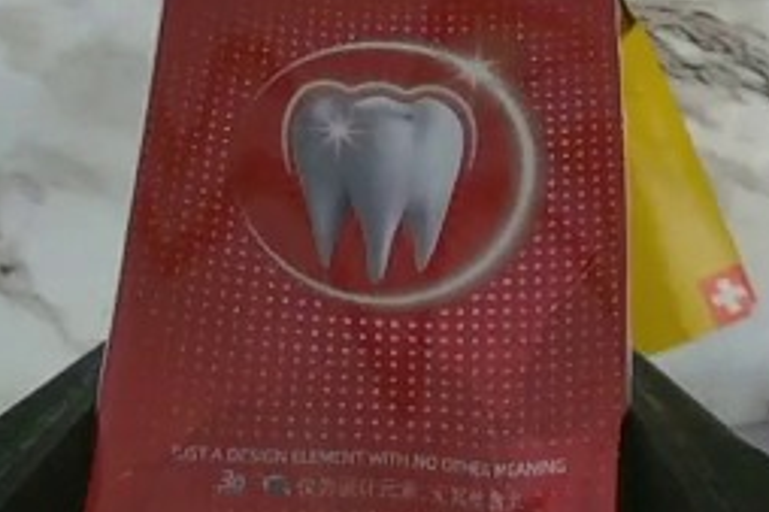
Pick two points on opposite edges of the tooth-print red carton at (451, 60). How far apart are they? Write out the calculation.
Actual size ≈ 5.2 cm
Edge pixels: (158, 60), (616, 60)
Size in the image = 616 - 158 = 458 px
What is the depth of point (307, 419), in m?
0.12
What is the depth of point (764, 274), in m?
0.27
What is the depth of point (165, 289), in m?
0.12
